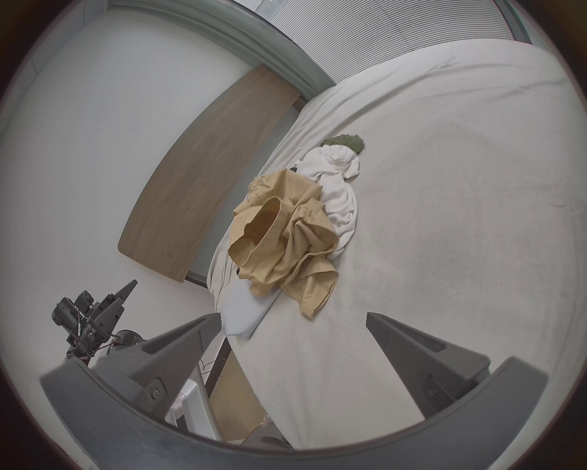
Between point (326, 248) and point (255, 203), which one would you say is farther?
point (255, 203)

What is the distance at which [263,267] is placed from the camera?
0.275 m

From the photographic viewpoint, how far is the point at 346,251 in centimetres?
25.3

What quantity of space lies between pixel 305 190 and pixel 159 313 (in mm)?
1050

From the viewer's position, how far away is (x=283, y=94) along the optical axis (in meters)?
0.893

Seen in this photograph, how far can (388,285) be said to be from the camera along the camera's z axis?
0.180 meters

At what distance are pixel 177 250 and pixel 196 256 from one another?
11.2cm

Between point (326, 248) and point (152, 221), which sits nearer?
point (326, 248)

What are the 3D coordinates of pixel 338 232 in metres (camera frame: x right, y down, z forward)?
(0.077, -0.005, 0.261)

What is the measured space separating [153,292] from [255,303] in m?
0.803

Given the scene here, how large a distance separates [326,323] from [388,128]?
16.62 inches

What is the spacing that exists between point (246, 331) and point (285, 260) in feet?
0.647

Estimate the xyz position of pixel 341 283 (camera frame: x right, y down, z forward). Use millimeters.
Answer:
(76, 74, 232)

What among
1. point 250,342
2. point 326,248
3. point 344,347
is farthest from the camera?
point 250,342

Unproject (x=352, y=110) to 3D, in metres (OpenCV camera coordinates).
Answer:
(0.206, -0.427, 0.437)

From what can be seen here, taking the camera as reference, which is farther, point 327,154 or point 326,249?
point 327,154

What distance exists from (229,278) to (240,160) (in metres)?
0.630

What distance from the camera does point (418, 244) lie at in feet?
0.562

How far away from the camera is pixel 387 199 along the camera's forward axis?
234 mm

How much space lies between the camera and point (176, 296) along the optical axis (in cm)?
76.3

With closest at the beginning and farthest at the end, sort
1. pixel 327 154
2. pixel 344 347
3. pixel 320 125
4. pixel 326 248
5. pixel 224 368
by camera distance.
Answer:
pixel 344 347 < pixel 326 248 < pixel 327 154 < pixel 320 125 < pixel 224 368

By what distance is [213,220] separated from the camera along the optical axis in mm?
768

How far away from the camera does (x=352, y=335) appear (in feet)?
0.591
